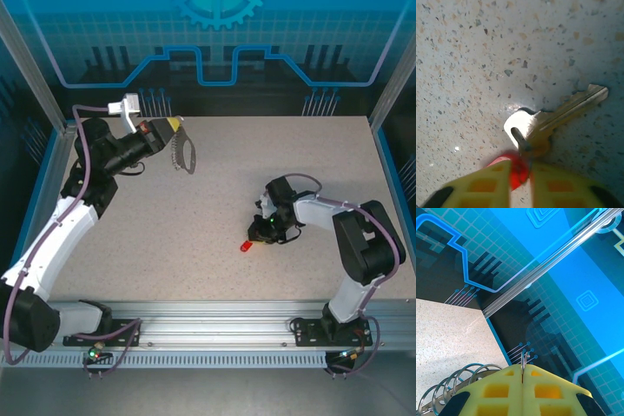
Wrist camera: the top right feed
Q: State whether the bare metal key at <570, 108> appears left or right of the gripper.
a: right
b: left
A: a
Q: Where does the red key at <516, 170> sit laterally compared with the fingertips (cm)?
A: Left 0.2 centimeters
